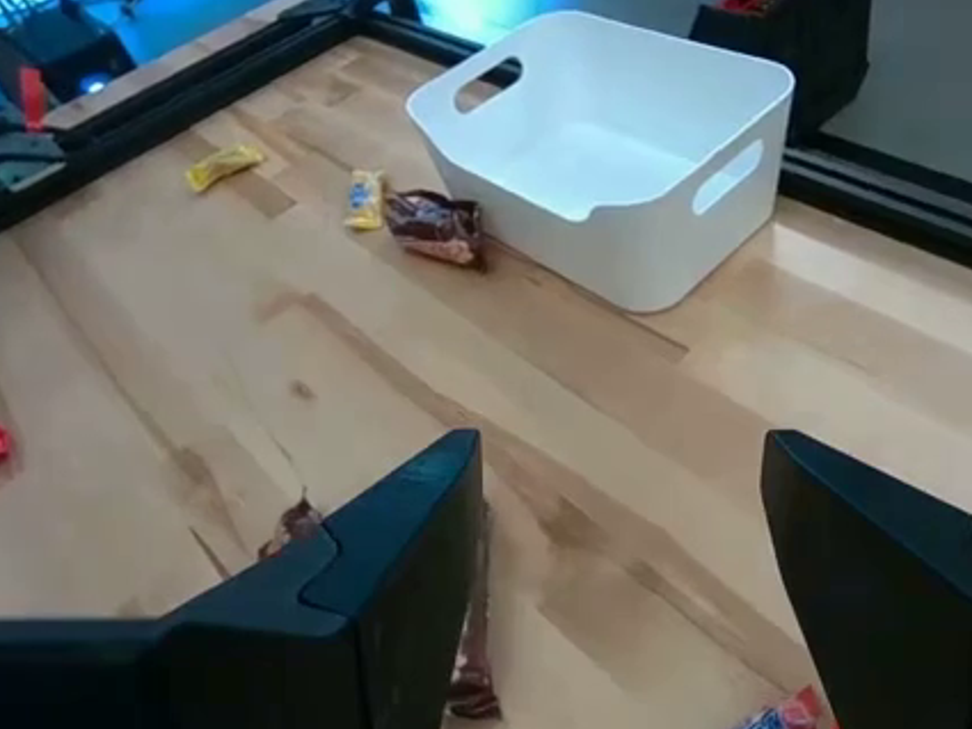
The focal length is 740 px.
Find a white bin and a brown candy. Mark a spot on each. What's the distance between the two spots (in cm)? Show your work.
White bin: pixel (616, 161), depth ≈ 48.8 cm
Brown candy: pixel (433, 222), depth ≈ 43.7 cm
Gap in the image plane ≈ 12.1 cm
Depth gap = 48.8 - 43.7 = 5.1 cm
Total distance = √(gap in the image plane² + depth gap²) = √(12.1² + 5.1²) = 13.1 cm
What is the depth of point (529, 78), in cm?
48.8
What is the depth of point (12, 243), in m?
0.568
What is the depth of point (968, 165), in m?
1.702
